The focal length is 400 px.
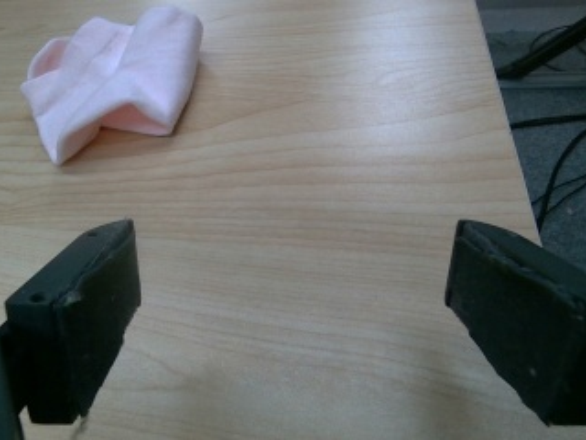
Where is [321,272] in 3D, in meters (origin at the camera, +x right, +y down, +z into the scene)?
(0.009, 0.017, 0.133)

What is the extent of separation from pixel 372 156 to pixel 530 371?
108 millimetres

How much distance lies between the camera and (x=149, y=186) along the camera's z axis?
0.540 ft

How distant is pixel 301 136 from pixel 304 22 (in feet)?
0.353

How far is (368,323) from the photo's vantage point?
0.121 metres

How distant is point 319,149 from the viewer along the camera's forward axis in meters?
0.171

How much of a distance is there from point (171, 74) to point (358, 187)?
106mm

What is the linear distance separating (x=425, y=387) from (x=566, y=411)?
4.5 cm

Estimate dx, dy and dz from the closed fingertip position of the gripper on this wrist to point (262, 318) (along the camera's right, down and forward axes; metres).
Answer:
(-0.009, 0.024, 0.011)

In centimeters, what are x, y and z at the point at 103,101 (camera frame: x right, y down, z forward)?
(-8.3, -5.2, 16.9)

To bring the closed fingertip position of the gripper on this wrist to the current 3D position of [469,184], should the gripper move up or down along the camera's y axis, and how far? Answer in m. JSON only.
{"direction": "up", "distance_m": 0.020}

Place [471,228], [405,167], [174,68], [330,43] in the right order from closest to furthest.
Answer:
[471,228], [405,167], [174,68], [330,43]

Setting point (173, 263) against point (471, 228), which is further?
point (173, 263)

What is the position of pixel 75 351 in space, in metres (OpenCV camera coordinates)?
(-0.036, 0.022, 0.064)

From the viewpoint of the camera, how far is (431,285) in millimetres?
127

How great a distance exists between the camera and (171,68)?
189mm

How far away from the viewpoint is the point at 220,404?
109 millimetres

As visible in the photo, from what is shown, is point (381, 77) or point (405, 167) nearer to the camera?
point (405, 167)

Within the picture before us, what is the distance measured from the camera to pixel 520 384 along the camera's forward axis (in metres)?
0.074

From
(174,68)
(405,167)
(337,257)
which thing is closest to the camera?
(337,257)

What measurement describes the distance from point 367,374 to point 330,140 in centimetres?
9.9

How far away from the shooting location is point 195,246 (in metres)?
0.143

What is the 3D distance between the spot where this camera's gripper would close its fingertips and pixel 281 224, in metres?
0.035

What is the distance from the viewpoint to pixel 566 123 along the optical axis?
1106mm

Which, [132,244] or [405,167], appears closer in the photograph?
[132,244]

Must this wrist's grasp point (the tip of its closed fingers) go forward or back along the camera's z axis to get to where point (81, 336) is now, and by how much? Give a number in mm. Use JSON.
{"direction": "back", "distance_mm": 47}
